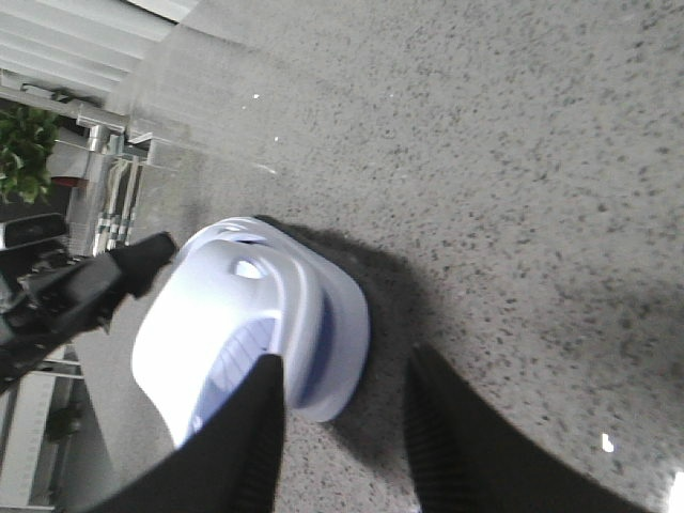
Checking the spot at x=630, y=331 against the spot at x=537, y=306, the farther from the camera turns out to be the spot at x=537, y=306.
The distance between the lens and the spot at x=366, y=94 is thirty-two centimetres.
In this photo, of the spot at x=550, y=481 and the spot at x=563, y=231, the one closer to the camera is the spot at x=550, y=481.
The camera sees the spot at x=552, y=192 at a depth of twenty centimetres.
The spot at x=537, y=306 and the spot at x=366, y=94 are eighteen centimetres apart.
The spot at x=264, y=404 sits nine centimetres from the camera.
